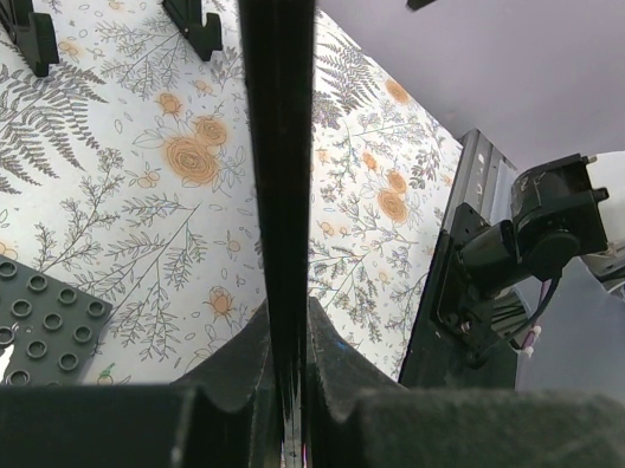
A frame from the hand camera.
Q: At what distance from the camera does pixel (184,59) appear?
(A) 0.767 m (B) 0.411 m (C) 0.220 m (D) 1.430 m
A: B
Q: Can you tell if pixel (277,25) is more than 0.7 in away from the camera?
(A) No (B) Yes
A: B
